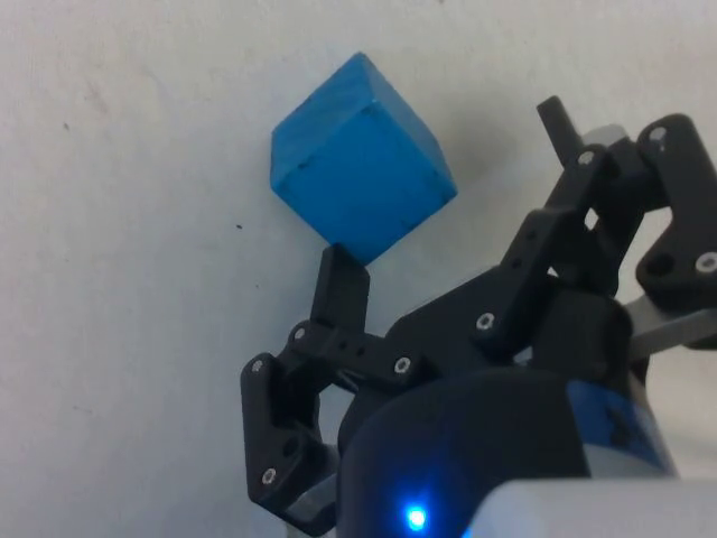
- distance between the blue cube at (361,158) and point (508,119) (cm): 8
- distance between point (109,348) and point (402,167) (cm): 18
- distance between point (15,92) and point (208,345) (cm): 14
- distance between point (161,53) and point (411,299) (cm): 16
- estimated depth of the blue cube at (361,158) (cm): 24
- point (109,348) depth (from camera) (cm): 33
